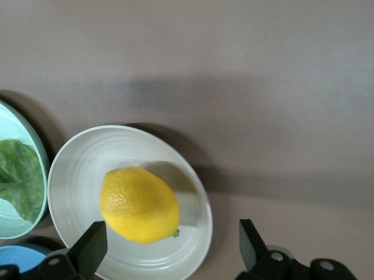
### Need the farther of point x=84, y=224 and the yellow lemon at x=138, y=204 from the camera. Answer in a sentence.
In this photo, of point x=84, y=224 and the yellow lemon at x=138, y=204, the more distant one is point x=84, y=224.

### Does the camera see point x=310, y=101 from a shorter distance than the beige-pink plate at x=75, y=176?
yep

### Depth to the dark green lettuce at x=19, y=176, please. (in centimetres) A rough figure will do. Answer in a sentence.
The dark green lettuce at x=19, y=176 appears at a camera distance of 30 cm.

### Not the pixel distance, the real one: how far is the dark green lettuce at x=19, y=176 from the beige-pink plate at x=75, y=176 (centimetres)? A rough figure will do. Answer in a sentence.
Measured in 3D, the distance from the dark green lettuce at x=19, y=176 to the beige-pink plate at x=75, y=176 is 10 cm.

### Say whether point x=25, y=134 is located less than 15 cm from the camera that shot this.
nope

